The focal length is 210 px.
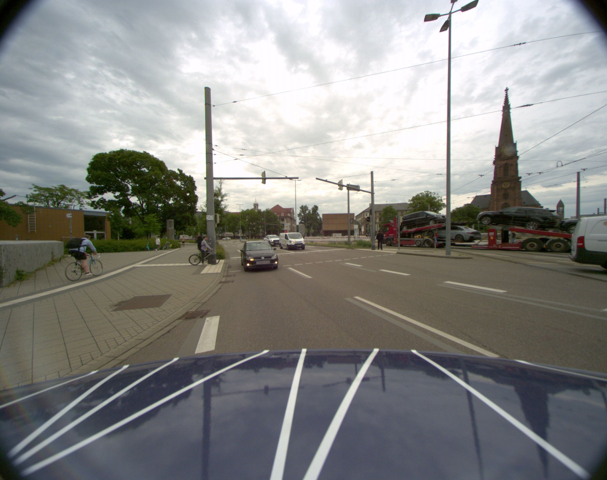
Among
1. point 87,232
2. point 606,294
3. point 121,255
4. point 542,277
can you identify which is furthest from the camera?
point 87,232

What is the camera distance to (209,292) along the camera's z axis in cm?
707

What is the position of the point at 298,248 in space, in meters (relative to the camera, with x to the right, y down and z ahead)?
(-0.69, 0.61, 23.43)

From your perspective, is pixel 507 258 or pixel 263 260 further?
pixel 507 258

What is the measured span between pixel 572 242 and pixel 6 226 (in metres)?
42.4

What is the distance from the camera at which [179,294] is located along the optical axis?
21.8 ft

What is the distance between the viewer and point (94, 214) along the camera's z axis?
27.7 m

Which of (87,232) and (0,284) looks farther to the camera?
(87,232)

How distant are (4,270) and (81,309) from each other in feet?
13.9

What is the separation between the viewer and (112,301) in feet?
19.2

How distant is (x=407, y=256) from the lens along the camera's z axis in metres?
14.4

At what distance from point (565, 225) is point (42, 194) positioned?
91.9m

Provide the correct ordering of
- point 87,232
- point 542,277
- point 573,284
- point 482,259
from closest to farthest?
point 573,284, point 542,277, point 482,259, point 87,232

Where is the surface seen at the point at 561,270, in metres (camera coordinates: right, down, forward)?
(10.04, 1.09, 8.33)

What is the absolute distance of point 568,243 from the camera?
7100mm

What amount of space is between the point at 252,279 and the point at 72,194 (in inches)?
3274

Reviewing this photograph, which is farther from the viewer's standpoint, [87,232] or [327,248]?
[87,232]

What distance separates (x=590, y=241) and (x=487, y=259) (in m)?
5.60

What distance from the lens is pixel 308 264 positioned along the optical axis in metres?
12.9

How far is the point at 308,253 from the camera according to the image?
1926 cm

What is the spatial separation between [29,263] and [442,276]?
17.0 meters

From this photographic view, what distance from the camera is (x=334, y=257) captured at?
51.1 feet

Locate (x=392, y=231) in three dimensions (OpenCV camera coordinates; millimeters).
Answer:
(11057, -1406, 26853)
